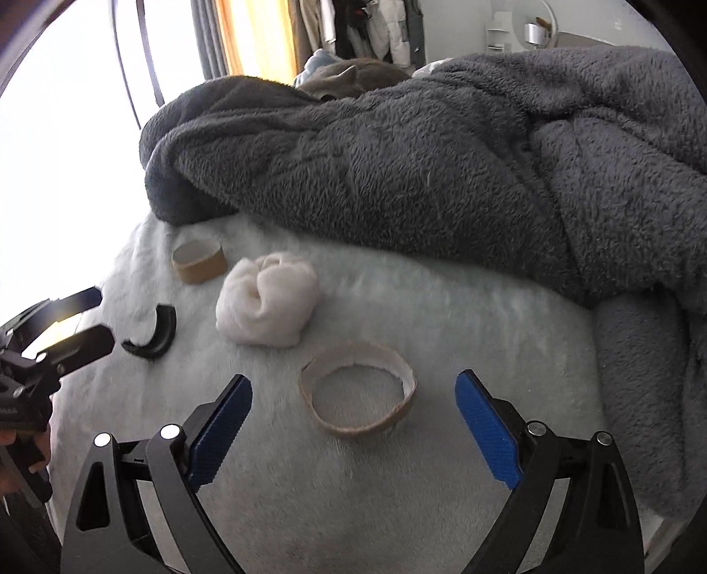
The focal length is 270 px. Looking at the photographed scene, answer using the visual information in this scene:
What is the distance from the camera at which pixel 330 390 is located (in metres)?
0.133

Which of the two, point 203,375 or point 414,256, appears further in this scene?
point 414,256

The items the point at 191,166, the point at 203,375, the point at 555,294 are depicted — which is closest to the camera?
the point at 203,375

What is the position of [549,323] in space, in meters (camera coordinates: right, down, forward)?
(0.132, 0.018, 0.149)

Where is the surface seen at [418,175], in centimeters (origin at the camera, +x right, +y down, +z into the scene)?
(4.5, -8.4, 16.9)

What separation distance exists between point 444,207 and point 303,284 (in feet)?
0.344

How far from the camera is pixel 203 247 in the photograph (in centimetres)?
21.4

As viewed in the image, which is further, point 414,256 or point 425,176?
point 414,256

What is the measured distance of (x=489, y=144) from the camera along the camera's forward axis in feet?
0.588

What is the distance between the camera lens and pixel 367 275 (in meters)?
0.196

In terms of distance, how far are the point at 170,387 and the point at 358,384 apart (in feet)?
0.388

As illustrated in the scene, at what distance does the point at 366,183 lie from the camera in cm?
18.4

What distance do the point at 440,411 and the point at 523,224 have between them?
13.1 centimetres

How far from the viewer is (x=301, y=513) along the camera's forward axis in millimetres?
90

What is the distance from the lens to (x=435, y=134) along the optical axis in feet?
0.571

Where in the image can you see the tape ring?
(199,261)

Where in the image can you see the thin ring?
(359, 427)

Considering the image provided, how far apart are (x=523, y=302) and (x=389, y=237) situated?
0.111 metres

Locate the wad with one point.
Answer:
[267, 304]

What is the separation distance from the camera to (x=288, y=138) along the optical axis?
21.9 centimetres
